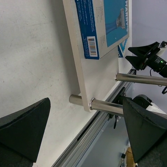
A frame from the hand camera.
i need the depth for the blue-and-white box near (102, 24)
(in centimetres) 25.8 cm
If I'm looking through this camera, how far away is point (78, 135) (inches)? 16.7 in
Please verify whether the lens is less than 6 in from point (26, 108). yep
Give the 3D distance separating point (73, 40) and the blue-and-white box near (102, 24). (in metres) 0.063 m
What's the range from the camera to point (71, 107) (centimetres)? 37.1 cm
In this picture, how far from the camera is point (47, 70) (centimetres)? 28.8 cm
